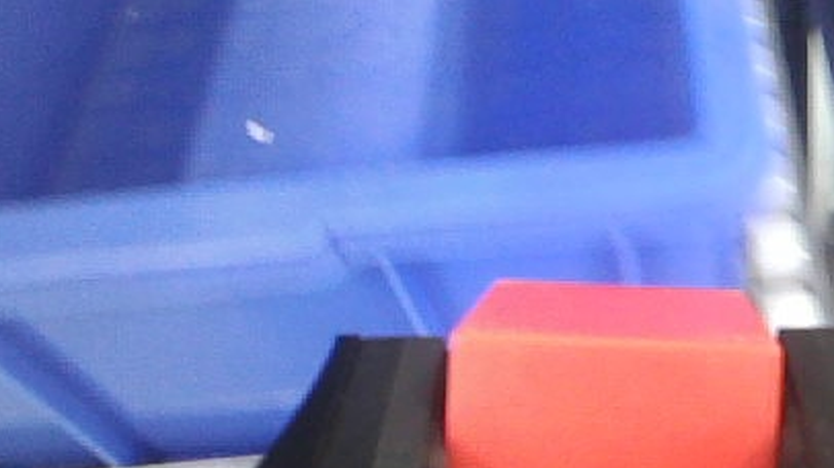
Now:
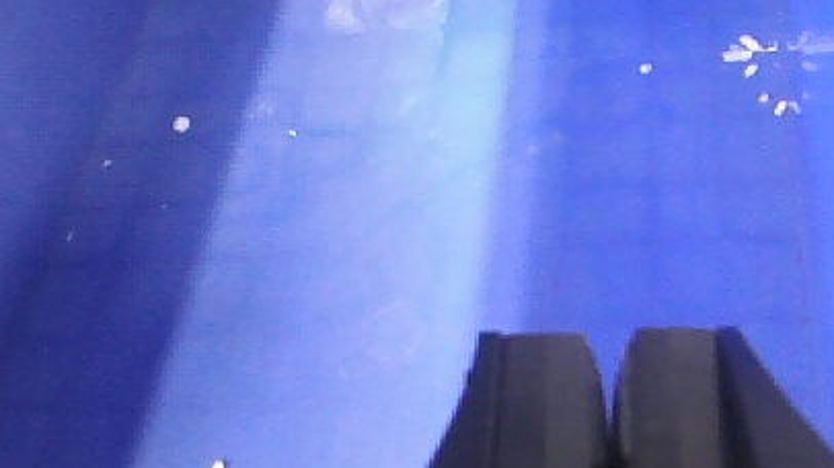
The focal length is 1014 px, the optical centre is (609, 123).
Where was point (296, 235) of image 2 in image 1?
out of view
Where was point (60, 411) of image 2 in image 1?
[136, 108]
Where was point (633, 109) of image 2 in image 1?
out of view
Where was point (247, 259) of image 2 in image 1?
[265, 15]
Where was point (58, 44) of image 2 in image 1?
out of view
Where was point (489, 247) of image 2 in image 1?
out of view
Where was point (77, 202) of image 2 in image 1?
out of view
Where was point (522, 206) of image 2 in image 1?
out of view
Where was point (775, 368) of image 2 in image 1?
[641, 43]
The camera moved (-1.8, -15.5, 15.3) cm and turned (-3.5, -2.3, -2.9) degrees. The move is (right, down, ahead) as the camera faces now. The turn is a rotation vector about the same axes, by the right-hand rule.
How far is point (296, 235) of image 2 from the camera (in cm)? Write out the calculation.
Match in image 1: out of view, so can't triangulate
Depth by eye ≈ 40.7 cm
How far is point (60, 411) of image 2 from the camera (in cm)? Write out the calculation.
Match in image 1: (136, 108)
Lens distortion: small
With the camera's turn undone = (136, 108) rotated by (3.5, 2.3, 2.9) degrees = (186, 24)
Parallax in y = 24 - 411 = -387 px
Pixels from centre = 24 - 123 = -99 px
Depth = (focal length × move down - pixels from centre × move ahead) / parallax = (1014 × (-15.5) - (-99) × 15.3) / (-387) = (-15717 - (-1514.7)) / (-387) = -14202.3 / (-387) = 36.7 cm
